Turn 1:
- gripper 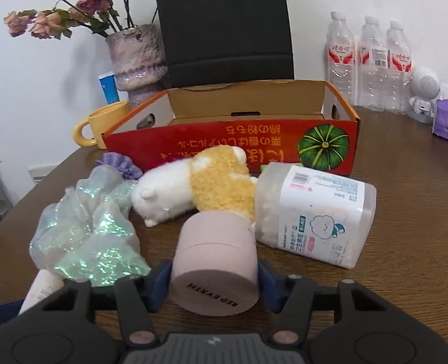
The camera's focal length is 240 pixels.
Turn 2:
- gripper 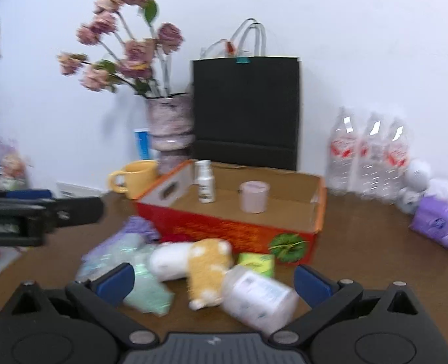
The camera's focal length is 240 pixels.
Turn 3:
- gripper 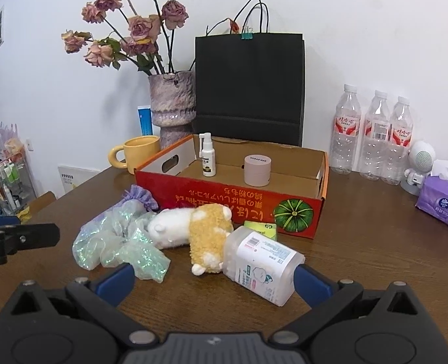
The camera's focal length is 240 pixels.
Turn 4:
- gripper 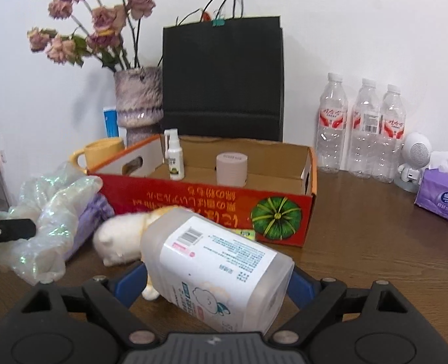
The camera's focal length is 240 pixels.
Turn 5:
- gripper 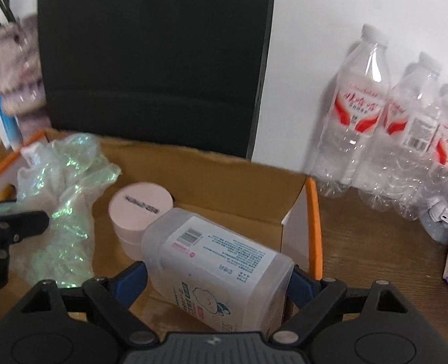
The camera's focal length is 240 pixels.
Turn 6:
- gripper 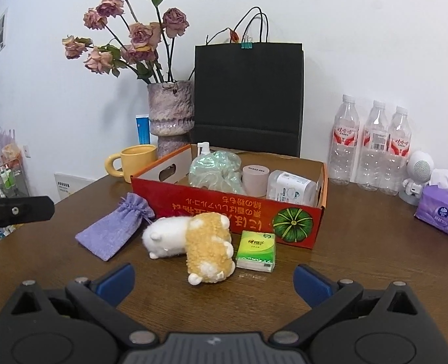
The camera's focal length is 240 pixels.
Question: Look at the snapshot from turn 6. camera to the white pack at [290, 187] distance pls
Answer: Approximately 0.414 meters

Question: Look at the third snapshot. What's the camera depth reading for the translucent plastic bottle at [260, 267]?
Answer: Approximately 0.233 meters

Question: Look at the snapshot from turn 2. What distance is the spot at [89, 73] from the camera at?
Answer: Approximately 0.485 meters

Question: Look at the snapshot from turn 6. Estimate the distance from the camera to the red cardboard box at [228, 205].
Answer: Approximately 0.361 meters

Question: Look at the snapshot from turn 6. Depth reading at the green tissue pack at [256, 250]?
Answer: Approximately 0.312 meters

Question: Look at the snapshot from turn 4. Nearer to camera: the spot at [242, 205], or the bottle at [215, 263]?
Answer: The bottle at [215, 263]

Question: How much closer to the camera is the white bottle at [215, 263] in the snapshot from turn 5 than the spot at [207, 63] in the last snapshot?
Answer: 0.420 meters

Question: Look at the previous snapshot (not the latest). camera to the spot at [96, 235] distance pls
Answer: Approximately 0.226 meters

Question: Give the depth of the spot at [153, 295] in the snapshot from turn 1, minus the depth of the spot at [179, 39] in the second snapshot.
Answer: -0.384 meters

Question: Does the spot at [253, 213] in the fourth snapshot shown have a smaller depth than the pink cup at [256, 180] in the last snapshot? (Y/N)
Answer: Y

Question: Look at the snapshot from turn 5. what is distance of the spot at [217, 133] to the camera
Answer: Approximately 0.214 meters

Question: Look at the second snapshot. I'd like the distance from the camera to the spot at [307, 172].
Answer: Approximately 0.644 meters

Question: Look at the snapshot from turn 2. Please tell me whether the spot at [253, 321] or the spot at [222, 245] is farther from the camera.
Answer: The spot at [222, 245]

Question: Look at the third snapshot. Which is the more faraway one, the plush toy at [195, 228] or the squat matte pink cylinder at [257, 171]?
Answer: The squat matte pink cylinder

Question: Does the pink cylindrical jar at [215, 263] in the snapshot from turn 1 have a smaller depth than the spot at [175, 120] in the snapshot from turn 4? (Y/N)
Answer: Y

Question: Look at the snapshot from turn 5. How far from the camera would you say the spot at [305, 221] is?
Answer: Approximately 0.189 meters

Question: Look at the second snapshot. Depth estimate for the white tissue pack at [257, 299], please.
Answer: Approximately 0.237 meters

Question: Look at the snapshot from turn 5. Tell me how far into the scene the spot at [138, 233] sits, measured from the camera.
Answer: Approximately 0.181 meters

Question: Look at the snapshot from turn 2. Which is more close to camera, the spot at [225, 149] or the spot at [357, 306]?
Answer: The spot at [357, 306]

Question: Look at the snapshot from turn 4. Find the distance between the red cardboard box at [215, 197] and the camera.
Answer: Approximately 0.284 meters

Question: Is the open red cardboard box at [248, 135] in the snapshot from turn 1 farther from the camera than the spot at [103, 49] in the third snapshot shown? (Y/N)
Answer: N

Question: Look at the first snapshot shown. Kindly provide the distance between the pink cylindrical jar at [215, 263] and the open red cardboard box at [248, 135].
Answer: Approximately 0.184 meters

